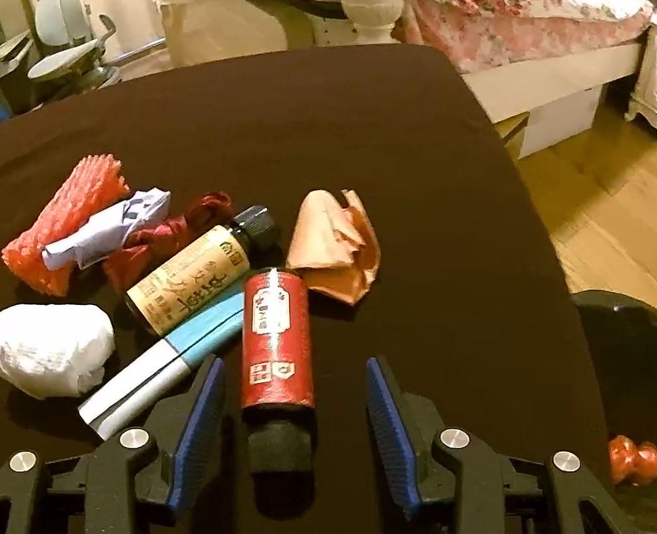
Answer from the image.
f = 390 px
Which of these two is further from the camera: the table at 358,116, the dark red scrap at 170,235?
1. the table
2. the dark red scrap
1.
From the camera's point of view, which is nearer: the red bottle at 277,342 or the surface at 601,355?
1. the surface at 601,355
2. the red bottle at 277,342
2.
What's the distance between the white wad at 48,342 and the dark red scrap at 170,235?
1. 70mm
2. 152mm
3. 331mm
1.
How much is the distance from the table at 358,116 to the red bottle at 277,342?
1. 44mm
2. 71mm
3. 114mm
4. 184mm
4.
